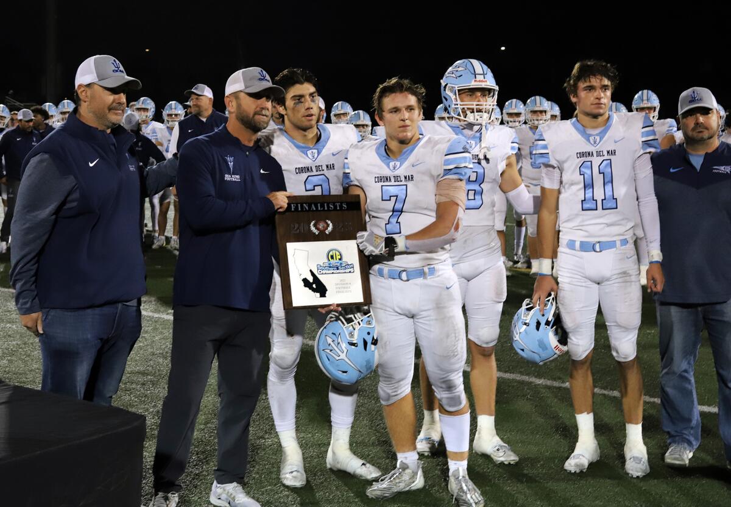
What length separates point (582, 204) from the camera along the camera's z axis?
11.9 feet

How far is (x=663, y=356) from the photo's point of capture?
3719 mm

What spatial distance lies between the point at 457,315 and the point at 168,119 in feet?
36.4

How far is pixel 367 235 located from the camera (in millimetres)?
3193

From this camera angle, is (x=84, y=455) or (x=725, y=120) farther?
(x=725, y=120)

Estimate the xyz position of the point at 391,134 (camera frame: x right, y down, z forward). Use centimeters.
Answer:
(11, -48, 324)

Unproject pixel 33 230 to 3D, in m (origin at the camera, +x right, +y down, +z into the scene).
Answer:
(-1.16, -0.08, 2.79)

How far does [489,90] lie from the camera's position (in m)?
3.94

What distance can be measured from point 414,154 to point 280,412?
1.34 metres

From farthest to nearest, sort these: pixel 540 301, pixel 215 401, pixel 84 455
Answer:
1. pixel 215 401
2. pixel 540 301
3. pixel 84 455

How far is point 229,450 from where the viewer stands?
322cm

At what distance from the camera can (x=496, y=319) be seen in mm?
3943

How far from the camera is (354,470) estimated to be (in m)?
3.58

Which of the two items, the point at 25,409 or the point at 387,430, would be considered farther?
the point at 387,430

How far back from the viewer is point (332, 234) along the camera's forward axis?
321 cm

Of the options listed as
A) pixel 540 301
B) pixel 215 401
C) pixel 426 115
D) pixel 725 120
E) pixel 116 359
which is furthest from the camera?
pixel 426 115

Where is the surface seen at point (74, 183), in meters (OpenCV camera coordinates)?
(-1.02, -0.25, 2.81)

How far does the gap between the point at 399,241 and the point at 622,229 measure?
1.14m

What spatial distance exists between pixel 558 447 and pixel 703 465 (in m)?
0.66

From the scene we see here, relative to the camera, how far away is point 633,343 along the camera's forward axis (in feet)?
12.0

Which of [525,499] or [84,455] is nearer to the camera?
[84,455]

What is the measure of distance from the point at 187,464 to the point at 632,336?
2.14 meters

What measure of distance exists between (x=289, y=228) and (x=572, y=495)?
1649 mm
